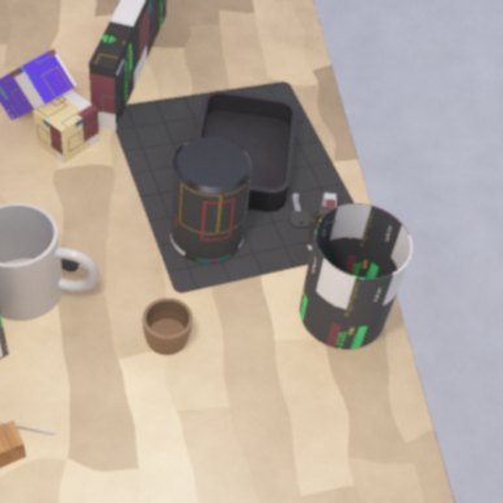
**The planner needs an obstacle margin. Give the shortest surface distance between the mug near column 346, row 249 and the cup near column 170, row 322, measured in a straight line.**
4 inches

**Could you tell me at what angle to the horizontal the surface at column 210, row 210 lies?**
90°

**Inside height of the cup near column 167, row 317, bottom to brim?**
1 inch

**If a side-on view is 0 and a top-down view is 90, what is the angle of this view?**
51°

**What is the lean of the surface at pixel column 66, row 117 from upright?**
89°

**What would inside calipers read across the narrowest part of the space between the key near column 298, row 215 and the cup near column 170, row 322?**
7 inches

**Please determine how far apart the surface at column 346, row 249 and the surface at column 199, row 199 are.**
6 inches

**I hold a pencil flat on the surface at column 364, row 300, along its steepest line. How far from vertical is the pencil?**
0°

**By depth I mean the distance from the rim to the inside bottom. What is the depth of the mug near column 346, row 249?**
4 inches

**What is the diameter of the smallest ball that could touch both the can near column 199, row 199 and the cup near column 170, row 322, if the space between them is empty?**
3 inches

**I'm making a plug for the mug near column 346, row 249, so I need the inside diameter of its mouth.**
3 inches

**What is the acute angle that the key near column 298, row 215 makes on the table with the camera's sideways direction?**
83°

